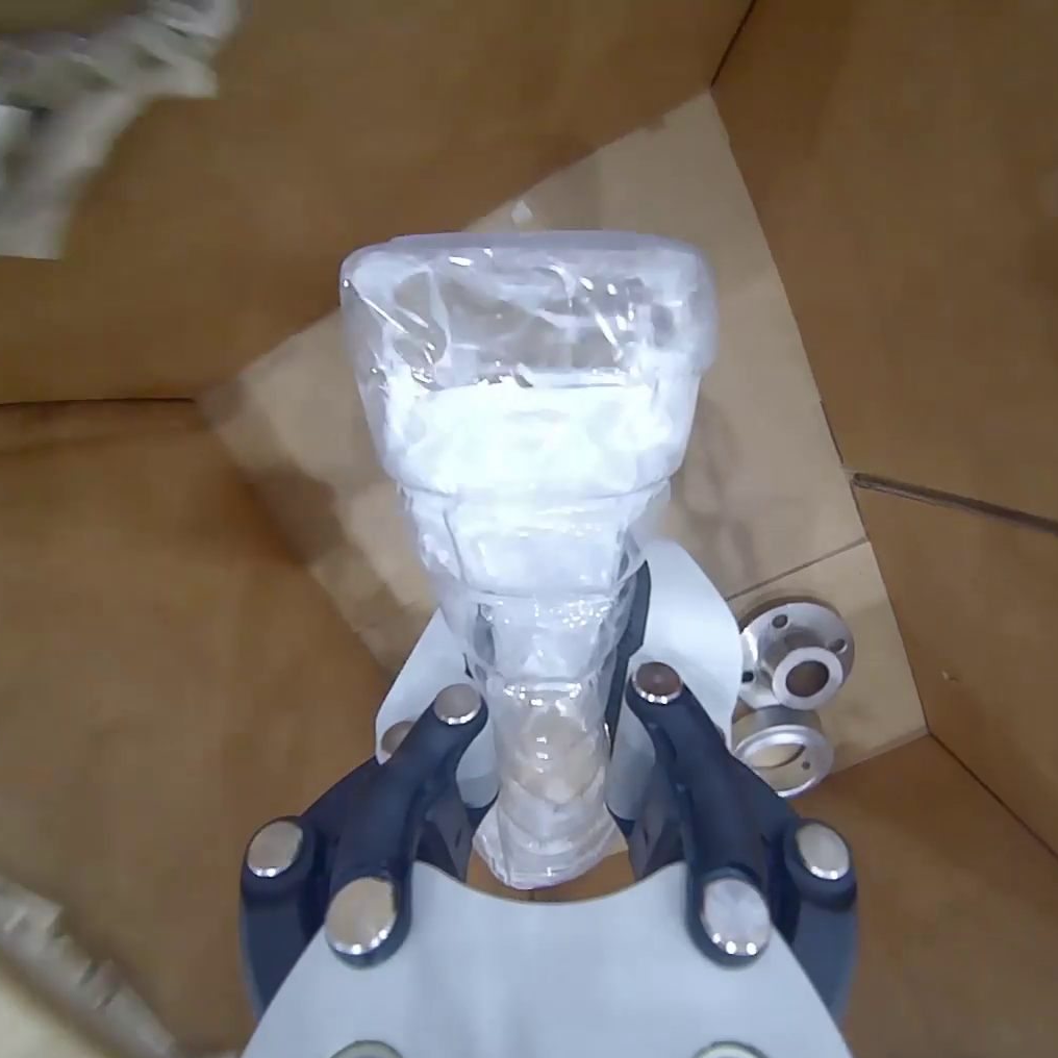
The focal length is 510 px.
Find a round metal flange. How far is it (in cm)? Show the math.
Pixel: (797, 643)
Edge pixels: (796, 601), (796, 709)
Span in pixels = 709 - 601 = 108 px
Physical span ≈ 5.0 cm
Depth = focal length * physical span / span in pixels = 510 * 5.0 / 108 = 23.6 cm
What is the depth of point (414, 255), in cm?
6.8
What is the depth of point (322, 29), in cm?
7.3
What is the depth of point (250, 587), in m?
0.185
